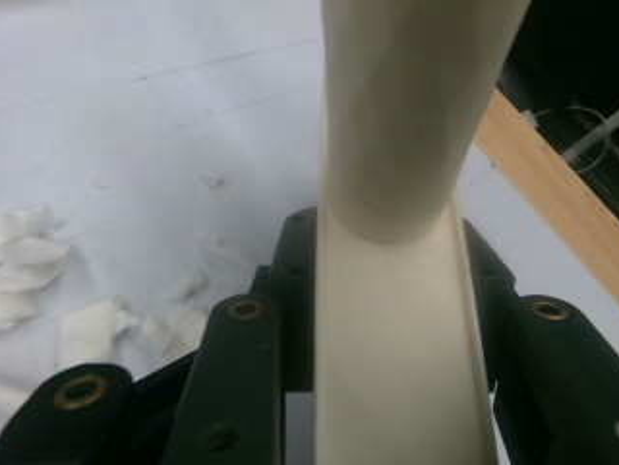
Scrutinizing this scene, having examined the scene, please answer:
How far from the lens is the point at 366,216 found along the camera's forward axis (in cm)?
8.6

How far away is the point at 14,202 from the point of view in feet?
0.493

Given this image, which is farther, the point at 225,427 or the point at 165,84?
the point at 165,84

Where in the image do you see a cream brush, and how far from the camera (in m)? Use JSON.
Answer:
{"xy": [401, 291], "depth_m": 0.078}

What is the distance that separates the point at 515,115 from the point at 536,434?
30.0cm

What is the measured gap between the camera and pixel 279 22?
0.791ft

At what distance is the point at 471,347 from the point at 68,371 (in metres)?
0.064

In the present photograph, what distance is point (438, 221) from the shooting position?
3.45 inches

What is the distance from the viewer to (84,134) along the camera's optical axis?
0.559 feet

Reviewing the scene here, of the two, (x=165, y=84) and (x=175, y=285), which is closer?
(x=175, y=285)

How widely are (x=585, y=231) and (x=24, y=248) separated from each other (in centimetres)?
30.6

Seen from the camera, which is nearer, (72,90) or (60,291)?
(60,291)

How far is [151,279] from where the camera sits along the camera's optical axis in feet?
0.498

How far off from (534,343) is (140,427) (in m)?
0.061

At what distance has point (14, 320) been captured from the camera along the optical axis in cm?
13.4

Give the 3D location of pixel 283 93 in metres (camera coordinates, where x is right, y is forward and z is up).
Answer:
(-0.013, 0.215, 0.070)

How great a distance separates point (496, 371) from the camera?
74 mm

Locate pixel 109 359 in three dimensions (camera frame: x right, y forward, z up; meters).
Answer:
(-0.062, 0.136, -0.040)
